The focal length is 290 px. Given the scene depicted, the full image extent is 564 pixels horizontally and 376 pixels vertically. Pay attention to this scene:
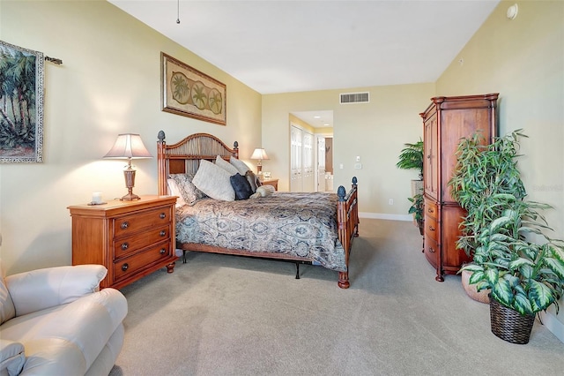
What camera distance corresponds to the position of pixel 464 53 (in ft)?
12.9

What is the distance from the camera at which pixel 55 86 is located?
241 cm

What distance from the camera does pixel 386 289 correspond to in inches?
106

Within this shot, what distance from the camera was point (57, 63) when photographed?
95.4 inches

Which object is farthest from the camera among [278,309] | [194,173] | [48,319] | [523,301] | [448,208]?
[194,173]

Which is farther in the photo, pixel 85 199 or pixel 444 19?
pixel 444 19

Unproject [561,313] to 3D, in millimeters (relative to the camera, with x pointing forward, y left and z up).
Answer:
(1917, -1878, -843)

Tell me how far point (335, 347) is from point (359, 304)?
0.66 meters

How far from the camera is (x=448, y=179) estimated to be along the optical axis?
2.89m

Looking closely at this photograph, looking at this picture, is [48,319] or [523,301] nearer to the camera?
[48,319]

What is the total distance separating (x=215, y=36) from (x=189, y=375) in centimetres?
361

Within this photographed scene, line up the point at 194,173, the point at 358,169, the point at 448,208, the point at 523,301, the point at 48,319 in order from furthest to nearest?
1. the point at 358,169
2. the point at 194,173
3. the point at 448,208
4. the point at 523,301
5. the point at 48,319

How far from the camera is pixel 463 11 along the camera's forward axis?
3.02 metres

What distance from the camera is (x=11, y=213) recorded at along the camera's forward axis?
2135 millimetres

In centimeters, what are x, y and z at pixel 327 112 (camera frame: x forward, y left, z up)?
(660, -105, 174)

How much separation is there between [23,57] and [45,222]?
129cm

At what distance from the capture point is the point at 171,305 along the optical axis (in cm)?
237

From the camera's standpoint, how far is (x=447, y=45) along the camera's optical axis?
392cm

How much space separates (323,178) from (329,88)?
492 cm

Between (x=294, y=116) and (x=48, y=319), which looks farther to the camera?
(x=294, y=116)

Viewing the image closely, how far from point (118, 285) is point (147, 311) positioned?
35 cm

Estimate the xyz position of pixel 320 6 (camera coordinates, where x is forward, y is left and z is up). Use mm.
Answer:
(2930, -393, 1858)

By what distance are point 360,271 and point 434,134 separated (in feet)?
5.50
